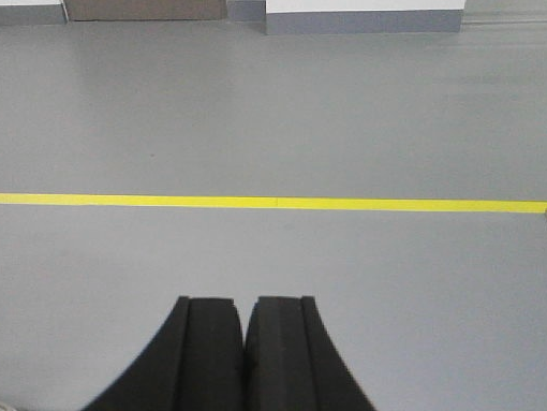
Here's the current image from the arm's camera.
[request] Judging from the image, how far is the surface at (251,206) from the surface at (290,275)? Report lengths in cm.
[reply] 31.2 centimeters
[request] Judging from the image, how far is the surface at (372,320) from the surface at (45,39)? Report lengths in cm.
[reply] 248.3 centimeters
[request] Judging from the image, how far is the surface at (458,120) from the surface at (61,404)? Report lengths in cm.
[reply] 159.3 centimeters
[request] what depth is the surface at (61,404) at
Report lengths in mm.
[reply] 1075 millimeters
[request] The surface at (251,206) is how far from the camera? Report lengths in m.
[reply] 1.590 meters
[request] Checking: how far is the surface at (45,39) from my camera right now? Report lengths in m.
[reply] 2.852 meters
